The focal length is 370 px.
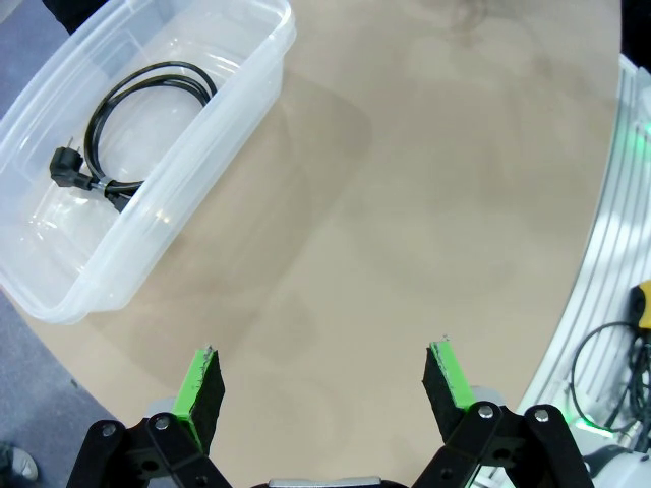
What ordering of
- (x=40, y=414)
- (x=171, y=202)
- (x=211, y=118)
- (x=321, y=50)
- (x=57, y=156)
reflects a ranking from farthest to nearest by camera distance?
(x=40, y=414)
(x=321, y=50)
(x=57, y=156)
(x=171, y=202)
(x=211, y=118)

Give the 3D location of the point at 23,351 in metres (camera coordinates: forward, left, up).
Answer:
(1.136, 1.271, -0.426)

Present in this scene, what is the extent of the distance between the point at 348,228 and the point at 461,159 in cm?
14.6

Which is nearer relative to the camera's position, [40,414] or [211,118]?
[211,118]

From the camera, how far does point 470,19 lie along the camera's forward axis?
417 millimetres

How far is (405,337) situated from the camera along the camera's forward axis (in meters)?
0.323

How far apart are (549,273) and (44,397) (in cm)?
167.9

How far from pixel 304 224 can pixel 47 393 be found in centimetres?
147.2

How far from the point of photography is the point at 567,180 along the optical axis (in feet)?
1.198

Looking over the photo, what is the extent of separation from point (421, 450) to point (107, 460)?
30.2 centimetres

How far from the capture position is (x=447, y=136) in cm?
37.0

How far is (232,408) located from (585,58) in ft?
2.209

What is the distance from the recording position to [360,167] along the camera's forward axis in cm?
35.8

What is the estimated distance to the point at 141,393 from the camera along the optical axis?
0.303 meters

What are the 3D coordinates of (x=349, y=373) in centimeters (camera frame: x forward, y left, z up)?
(31.5, -2.1, -11.0)

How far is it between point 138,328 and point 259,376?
12.6cm

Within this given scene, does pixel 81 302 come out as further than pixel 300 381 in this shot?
No

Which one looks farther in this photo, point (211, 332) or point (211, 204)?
point (211, 204)

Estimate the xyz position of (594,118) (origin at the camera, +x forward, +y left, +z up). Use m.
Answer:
(0.390, -0.373, 0.183)

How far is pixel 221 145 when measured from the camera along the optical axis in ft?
0.997

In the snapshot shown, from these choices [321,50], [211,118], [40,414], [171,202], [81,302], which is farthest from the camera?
[40,414]

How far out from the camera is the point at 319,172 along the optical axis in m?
0.356

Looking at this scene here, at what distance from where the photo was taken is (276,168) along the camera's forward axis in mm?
356
